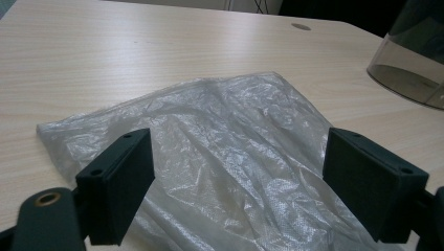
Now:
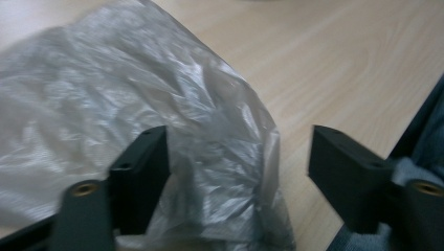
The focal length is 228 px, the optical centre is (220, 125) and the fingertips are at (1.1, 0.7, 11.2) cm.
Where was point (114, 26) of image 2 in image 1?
[258, 94]
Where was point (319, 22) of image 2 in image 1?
out of view
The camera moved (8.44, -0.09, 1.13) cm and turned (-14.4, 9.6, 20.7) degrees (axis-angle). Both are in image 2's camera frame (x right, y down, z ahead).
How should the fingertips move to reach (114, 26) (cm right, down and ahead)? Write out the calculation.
In image 1: (258, 94)
Lens distortion: small
Without the rotation = (258, 94) rotated by (14.4, -9.6, -20.7) degrees = (196, 28)
Shift in x = 196 - 114 = 82 px
Pixels from centre = 196 - 220 = -24 px
Depth = (focal length · move right - pixels from centre · move ahead) / shift = (228 · 8.44 - (-24) · 1.13) / 82 = (1924.32 - (-27.12)) / 82 = 1951.44 / 82 = 23.8 cm
Right of the camera ≈ -11.2 cm
Down from the camera ≈ -10.5 cm
Offset = (right, down, depth) - fingertips = (-11.2, -10.5, 23.8) - (1.1, 0.7, 11.2) = (-12.3, -11.2, 12.6) cm
Between the fingers? no
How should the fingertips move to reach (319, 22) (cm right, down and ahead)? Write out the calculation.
In image 1: out of view, so can't triangulate
Depth by eye ≈ 25.6 cm
Right of the camera ≈ 11.3 cm
Down from the camera ≈ -11.7 cm
Offset = (right, down, depth) - fingertips = (11.3, -11.7, 25.6) - (1.1, 0.7, 11.2) = (10.2, -12.4, 14.4) cm
Between the fingers? no
